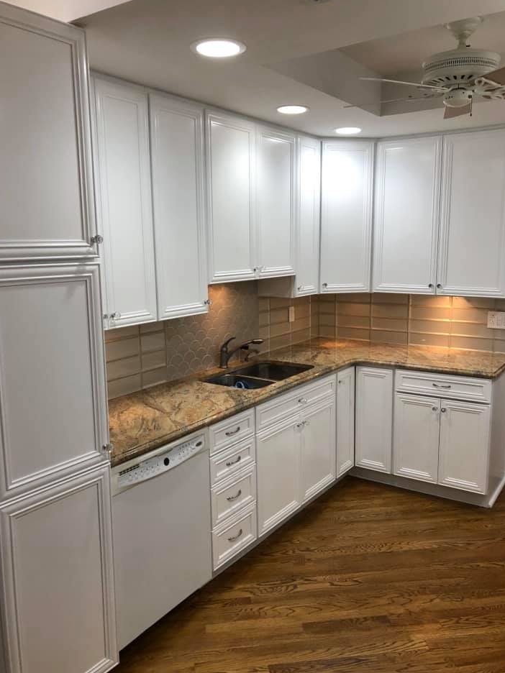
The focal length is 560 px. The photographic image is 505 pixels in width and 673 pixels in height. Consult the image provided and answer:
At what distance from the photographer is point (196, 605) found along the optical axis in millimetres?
2683

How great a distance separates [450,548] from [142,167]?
260 cm

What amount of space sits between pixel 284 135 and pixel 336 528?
239cm

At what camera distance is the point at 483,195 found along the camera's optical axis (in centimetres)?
351

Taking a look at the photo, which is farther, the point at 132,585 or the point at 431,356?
the point at 431,356

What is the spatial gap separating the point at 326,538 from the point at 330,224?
81.2 inches

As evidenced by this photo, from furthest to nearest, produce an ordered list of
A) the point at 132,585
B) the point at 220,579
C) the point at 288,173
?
the point at 288,173, the point at 220,579, the point at 132,585

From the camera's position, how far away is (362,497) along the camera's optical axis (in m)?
3.77

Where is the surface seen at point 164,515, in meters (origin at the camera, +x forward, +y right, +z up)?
(2.37, -0.37, -0.76)

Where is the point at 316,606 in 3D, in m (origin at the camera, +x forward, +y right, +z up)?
(2.68, 0.31, -1.29)

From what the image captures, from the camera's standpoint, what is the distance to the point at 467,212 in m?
3.57

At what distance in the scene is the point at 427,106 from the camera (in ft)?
9.96

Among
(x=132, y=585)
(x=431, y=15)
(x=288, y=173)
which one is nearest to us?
(x=431, y=15)

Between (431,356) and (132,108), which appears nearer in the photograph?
(132,108)

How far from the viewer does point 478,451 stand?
3479 mm

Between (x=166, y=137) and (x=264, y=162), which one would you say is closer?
(x=166, y=137)

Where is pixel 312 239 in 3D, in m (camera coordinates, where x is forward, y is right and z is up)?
(3.83, 0.41, 0.66)

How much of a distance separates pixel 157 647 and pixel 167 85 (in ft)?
8.01

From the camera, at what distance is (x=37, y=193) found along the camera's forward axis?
1.71 m

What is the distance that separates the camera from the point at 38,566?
5.99 ft

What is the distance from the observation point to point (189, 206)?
2.75m

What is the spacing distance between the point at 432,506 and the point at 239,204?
2.28 metres

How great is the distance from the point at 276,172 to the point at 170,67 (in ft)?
4.08
